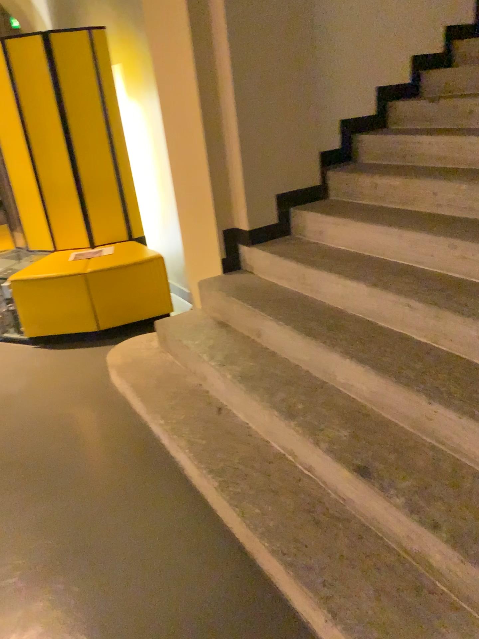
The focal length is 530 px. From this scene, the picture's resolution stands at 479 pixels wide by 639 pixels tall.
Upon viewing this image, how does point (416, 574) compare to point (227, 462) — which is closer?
point (416, 574)

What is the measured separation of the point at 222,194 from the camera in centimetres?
299

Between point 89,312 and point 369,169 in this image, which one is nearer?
point 369,169

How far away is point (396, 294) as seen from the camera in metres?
2.12

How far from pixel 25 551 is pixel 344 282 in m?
1.65

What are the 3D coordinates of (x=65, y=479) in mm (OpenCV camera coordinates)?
(-727, 698, 2221)

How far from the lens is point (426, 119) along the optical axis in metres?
3.15

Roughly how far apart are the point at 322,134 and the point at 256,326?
139 cm

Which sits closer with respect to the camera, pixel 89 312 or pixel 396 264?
pixel 396 264

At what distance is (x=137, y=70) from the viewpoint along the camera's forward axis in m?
3.73

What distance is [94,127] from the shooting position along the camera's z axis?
3707 millimetres

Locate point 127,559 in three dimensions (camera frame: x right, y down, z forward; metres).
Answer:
(-0.38, 0.83, 1.80)

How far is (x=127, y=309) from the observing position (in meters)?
3.57

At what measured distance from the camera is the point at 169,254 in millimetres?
3908

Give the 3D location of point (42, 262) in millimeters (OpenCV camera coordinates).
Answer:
(-1381, -355, 3738)

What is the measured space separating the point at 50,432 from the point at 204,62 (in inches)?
80.4

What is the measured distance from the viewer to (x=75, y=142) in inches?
146

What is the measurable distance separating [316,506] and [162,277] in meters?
2.24

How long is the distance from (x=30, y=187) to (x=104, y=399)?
1908 millimetres

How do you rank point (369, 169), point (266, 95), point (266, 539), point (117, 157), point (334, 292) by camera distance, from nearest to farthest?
point (266, 539) → point (334, 292) → point (266, 95) → point (369, 169) → point (117, 157)

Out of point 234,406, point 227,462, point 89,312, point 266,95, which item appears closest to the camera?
point 227,462

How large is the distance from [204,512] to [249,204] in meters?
1.69

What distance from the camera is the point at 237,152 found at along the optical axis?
2.86 m
